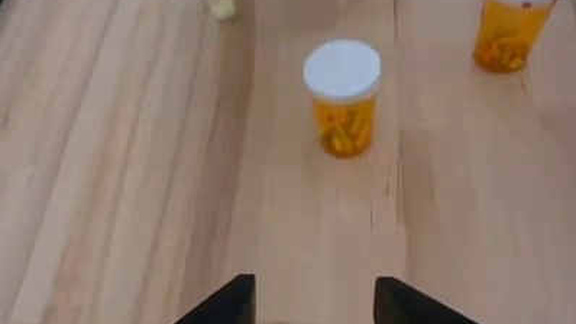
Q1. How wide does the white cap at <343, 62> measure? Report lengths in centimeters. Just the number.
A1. 4.4

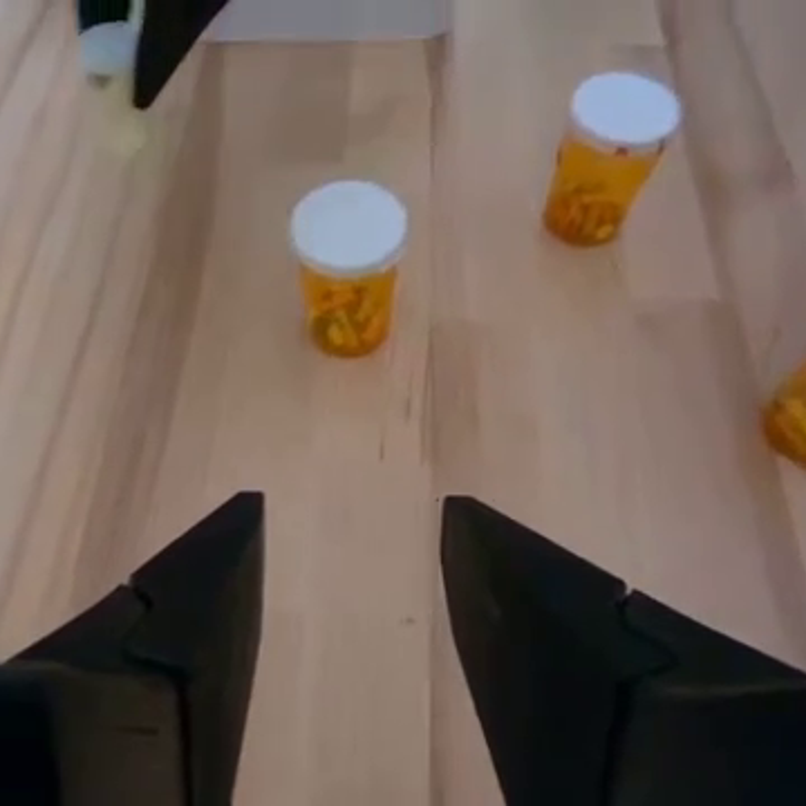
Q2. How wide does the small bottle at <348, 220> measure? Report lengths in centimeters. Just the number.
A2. 3.8

